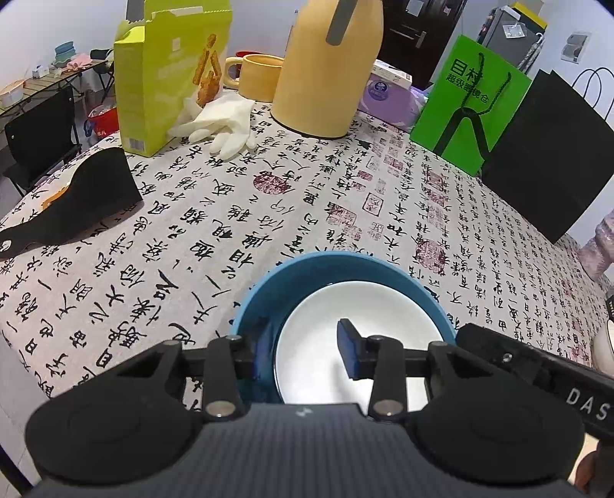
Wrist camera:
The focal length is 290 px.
the spot at pixel (240, 130) range from camera (millimeters)	361
closest to lens, the spot at pixel (509, 239) or the spot at pixel (437, 40)	spot at pixel (509, 239)
the spot at pixel (398, 229) camera depth (millimeters)	344
the spot at pixel (173, 207) camera depth (millimeters)	275
the spot at pixel (240, 130) → the spot at pixel (77, 317) length (millimeters)	306
excess range of the spot at pixel (312, 74) relative to the spot at pixel (77, 317) (millimeters)	185
spatial distance the spot at pixel (398, 229) to the spot at pixel (312, 74) (millimeters)	258
distance between the spot at pixel (437, 40) and the spot at pixel (509, 239) (millimeters)	4592
